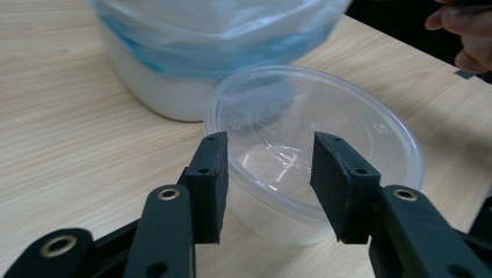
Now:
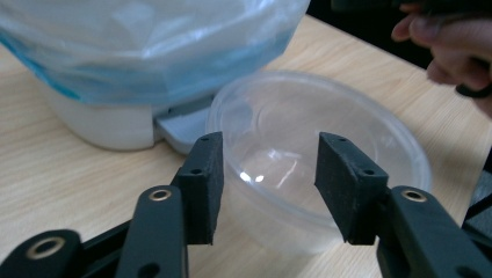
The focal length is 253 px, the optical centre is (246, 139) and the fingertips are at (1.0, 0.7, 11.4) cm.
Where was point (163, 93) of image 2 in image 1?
[228, 71]
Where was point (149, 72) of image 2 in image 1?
[222, 51]
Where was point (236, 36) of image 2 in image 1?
[293, 24]
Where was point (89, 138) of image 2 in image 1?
[158, 109]
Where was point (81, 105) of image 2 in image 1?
[162, 79]
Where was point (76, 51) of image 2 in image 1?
[173, 32]
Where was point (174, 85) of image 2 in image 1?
[239, 64]
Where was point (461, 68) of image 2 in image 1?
[489, 56]
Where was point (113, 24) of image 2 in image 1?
[206, 10]
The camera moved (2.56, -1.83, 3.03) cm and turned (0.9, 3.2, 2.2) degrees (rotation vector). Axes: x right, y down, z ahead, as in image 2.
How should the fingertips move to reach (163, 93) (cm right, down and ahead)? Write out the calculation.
Same point in image 1: (228, 71)
Lens distortion: small
Corrected for the turn = (228, 71) rotated by (-0.9, -3.2, -2.2) degrees = (211, 76)
Parallax in x = 211 − 163 = 48 px
Pixels from centre = 211 − 246 = -35 px
Depth = (focal length × move right − pixels from centre × move ahead) / parallax = (253 × 2.56 − (-35) × 3.03) / 48 = (647.68 − (-106.05)) / 48 = 753.73 / 48 = 15.7 cm
Right of the camera = (x − centre x) × depth / focal length = (163 − 246) × 15.7 / 253 = -5.2 cm
Down from the camera = (y − centre y) × depth / focal length = (93 − 139) × 15.7 / 253 = -2.9 cm
Offset = (right, down, depth) − fingertips = (-5.2, -2.9, 15.7) − (1.0, 0.7, 11.4) = (-6.2, -3.6, 4.3) cm
Would the fingertips close on that exact spot? no
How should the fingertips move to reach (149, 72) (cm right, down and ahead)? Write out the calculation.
Same point in image 1: (222, 51)
Lens distortion: small
Corrected for the turn = (222, 51) rotated by (-0.9, -3.2, -2.2) degrees = (205, 56)
Parallax in x = 205 − 149 = 56 px
Pixels from centre = 205 − 246 = -41 px
Depth = (focal length × move right − pixels from centre × move ahead) / parallax = (253 × 2.56 − (-41) × 3.03) / 56 = (647.68 − (-124.23)) / 56 = 771.91 / 56 = 13.8 cm
Right of the camera = (x − centre x) × depth / focal length = (149 − 246) × 13.8 / 253 = -5.3 cm
Down from the camera = (y − centre y) × depth / focal length = (72 − 139) × 13.8 / 253 = -3.7 cm
Offset = (right, down, depth) − fingertips = (-5.3, -3.7, 13.8) − (1.0, 0.7, 11.4) = (-6.3, -4.4, 2.4) cm
Would the fingertips close on that exact spot? no
